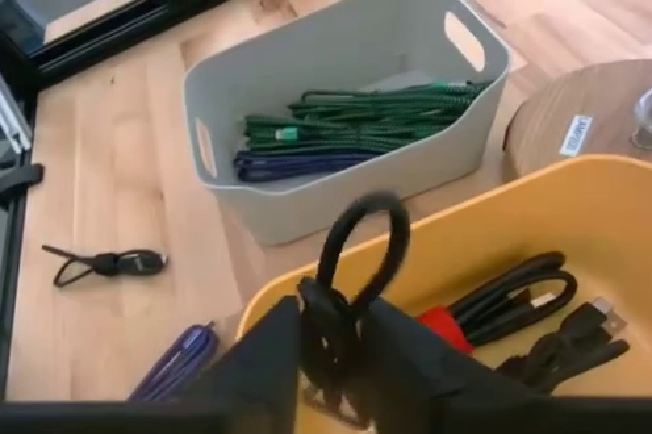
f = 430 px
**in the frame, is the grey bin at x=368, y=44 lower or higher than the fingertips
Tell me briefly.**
In the frame, the grey bin at x=368, y=44 appears higher than the fingertips.

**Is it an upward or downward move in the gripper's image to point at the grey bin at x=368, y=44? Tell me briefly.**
Up in the wrist-cam view.

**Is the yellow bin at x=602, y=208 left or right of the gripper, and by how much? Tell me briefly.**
138 mm to the right.

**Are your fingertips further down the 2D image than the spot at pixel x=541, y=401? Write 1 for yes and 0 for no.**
0.

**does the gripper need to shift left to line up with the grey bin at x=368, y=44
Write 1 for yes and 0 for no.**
0

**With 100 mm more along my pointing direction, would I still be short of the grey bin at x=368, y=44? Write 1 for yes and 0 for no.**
1

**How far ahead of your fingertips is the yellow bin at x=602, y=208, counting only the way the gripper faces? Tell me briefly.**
99 mm forward.

